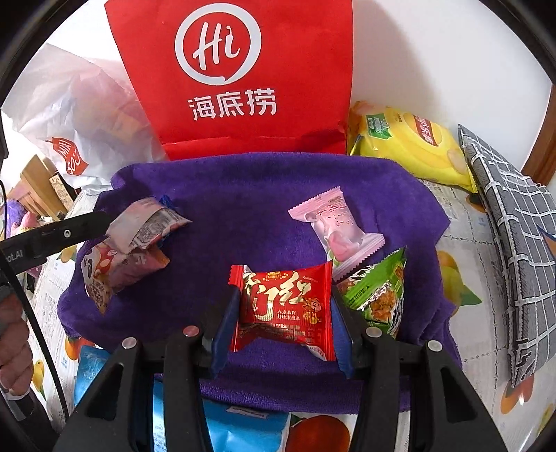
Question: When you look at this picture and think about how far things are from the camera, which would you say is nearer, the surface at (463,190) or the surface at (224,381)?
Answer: the surface at (224,381)

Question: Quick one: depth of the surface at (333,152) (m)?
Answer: 0.201 metres

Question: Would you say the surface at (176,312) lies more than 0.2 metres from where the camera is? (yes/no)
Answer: no

